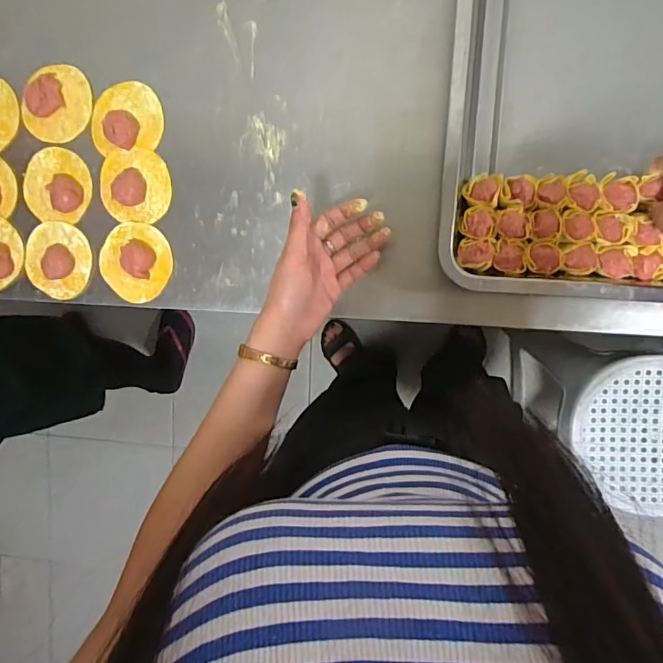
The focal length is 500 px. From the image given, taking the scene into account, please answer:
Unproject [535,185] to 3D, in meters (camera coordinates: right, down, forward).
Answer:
(0.188, -0.135, 0.451)

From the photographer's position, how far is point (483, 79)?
479 millimetres

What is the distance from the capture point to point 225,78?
521 millimetres

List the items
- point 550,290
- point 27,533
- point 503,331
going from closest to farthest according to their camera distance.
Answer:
point 550,290
point 503,331
point 27,533

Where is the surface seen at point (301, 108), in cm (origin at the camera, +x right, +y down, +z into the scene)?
(-3.1, -23.0, 51.3)

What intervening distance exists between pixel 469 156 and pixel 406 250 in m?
0.109

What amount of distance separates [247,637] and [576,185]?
439 millimetres

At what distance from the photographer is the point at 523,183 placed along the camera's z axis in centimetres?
44.8

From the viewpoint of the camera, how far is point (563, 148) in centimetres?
47.8

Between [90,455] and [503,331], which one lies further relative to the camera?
[90,455]

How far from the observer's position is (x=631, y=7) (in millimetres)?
455

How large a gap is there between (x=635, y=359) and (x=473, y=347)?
465 mm

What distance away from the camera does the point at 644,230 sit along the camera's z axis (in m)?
0.438

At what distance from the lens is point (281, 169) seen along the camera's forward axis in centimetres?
52.2

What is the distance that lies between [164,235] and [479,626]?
19.10 inches

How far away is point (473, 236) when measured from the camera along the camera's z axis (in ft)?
1.526

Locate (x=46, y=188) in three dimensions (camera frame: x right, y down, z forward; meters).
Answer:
(-0.316, -0.159, 0.563)

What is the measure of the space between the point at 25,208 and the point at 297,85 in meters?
0.339

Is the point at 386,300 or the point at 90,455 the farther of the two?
the point at 90,455

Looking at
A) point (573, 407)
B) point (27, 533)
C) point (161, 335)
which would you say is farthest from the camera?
point (27, 533)

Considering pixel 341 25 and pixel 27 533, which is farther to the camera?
pixel 27 533

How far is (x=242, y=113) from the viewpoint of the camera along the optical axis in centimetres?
52.3

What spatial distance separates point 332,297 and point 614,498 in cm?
65.4
